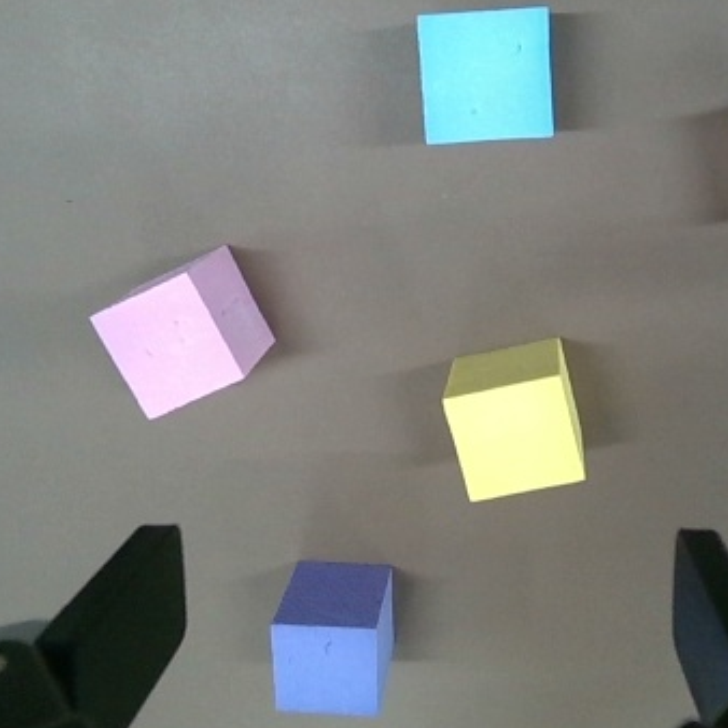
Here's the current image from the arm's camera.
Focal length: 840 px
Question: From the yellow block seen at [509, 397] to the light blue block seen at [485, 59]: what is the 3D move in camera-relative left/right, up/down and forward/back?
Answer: left 0.5 inches, up 6.4 inches, back 1.5 inches

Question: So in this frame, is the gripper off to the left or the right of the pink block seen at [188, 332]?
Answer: right

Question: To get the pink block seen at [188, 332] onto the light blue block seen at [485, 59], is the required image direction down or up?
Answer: up

